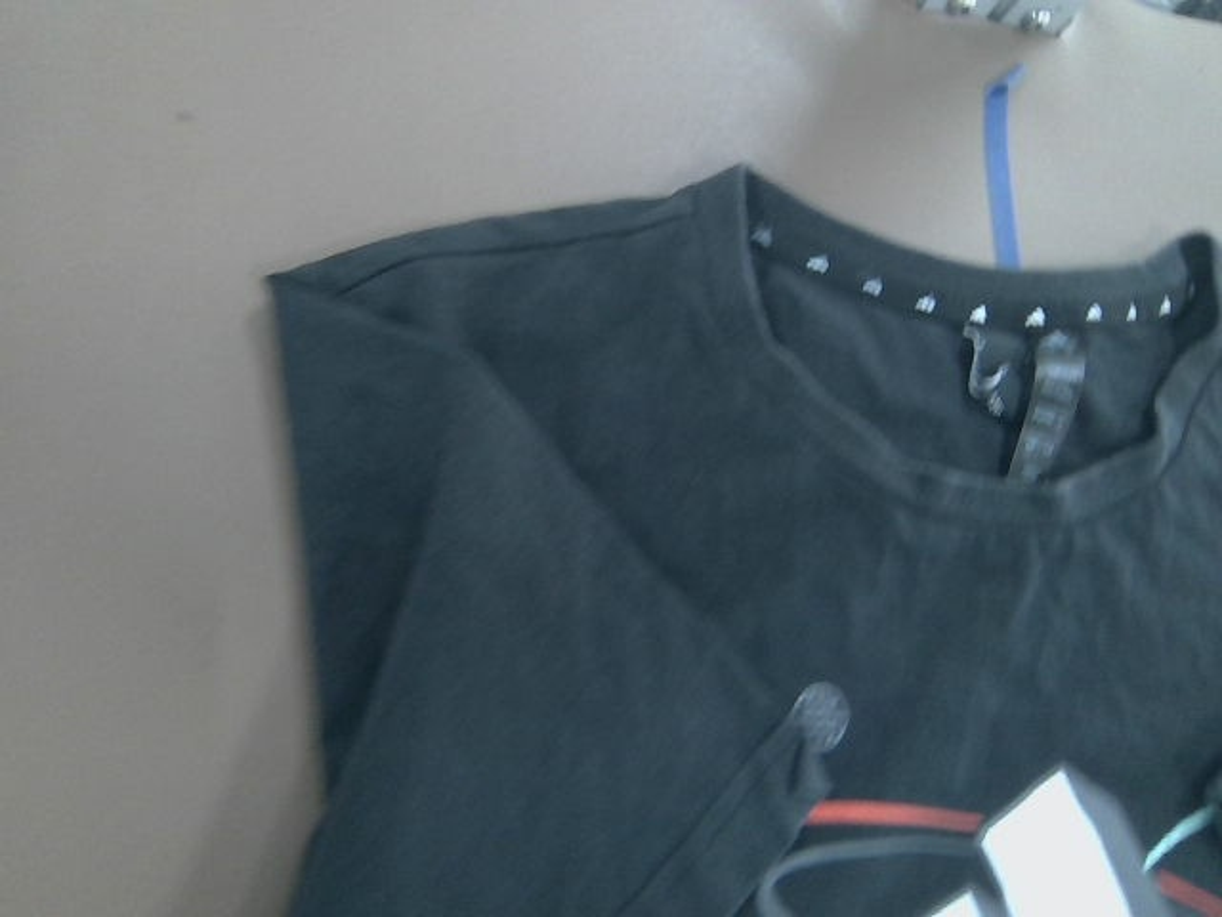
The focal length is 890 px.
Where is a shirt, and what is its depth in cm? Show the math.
Location: (655, 467)
Edge pixels: (740, 165), (766, 867)
Size in pixels = √((766 - 740)² + (867 - 165)²) = 702 px
Real size ≈ 21.8 cm
Depth = focal length · real size / size in pixels = 890 · 21.8 / 702 = 27.6 cm
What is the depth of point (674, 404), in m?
0.277
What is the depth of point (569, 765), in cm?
24.0
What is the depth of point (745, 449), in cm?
27.8
